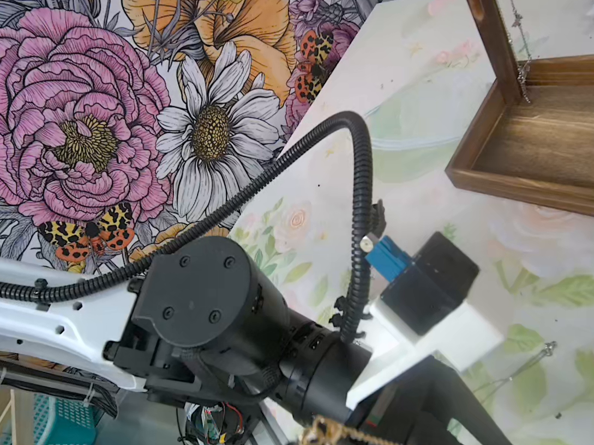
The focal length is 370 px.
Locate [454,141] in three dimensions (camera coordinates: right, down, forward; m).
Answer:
(0.215, -0.101, 0.502)

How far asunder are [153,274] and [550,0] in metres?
0.60

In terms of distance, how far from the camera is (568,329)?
318 millimetres

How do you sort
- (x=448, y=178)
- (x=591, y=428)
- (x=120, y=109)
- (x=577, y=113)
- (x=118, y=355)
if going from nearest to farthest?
(x=118, y=355)
(x=591, y=428)
(x=577, y=113)
(x=448, y=178)
(x=120, y=109)

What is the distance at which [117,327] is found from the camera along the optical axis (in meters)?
0.25

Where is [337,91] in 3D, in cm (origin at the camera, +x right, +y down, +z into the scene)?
(8.3, -24.3, 75.6)

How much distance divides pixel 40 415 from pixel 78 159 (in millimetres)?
492

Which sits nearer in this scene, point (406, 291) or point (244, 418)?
point (406, 291)

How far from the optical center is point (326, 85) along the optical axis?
798 millimetres

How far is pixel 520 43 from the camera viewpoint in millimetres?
508

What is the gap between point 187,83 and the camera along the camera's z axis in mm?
718

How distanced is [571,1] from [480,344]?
539 mm

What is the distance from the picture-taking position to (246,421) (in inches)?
19.75

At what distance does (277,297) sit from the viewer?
20.9 centimetres

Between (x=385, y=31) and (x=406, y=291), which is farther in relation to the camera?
(x=385, y=31)

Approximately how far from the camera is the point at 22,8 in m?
0.57

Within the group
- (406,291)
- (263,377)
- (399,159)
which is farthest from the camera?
(399,159)

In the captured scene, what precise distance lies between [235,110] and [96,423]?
27.52 inches

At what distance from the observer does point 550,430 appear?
0.29m

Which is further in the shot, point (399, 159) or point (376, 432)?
point (399, 159)

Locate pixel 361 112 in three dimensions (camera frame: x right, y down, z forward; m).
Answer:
(0.117, -0.182, 0.670)

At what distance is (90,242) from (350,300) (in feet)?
2.18

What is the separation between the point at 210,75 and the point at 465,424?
70.6cm
